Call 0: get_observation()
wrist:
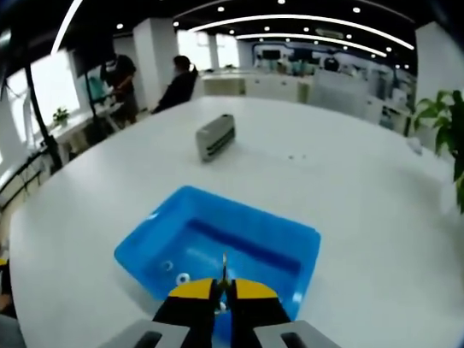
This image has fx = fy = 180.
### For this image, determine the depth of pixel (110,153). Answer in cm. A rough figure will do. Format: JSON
{"answer_cm": 47}

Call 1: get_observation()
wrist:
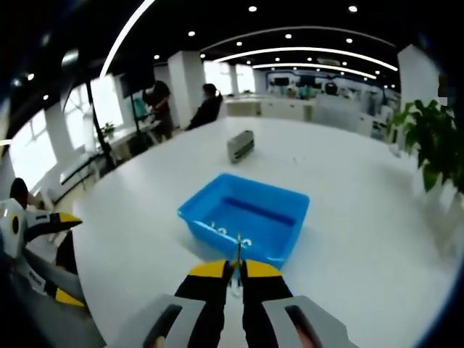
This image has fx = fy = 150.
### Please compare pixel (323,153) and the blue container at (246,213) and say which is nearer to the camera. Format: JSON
{"answer": "blue container at (246,213)"}

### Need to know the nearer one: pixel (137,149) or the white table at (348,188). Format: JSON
{"answer": "white table at (348,188)"}

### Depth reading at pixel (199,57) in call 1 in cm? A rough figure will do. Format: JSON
{"answer_cm": 292}

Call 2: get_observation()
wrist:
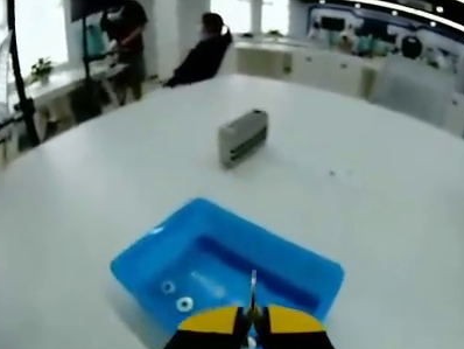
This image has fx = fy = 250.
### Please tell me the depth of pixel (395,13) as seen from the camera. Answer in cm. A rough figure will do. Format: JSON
{"answer_cm": 361}

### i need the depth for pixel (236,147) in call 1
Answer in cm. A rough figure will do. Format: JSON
{"answer_cm": 42}

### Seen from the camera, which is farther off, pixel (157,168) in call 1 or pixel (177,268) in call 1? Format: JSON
{"answer": "pixel (157,168) in call 1"}

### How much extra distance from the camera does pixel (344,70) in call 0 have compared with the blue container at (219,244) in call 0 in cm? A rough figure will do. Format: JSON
{"answer_cm": 335}

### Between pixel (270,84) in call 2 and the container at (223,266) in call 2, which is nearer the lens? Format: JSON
{"answer": "container at (223,266) in call 2"}

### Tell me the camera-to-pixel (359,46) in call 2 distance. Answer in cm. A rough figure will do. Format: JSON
{"answer_cm": 407}

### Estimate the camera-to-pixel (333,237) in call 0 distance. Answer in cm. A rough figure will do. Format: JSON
{"answer_cm": 20}

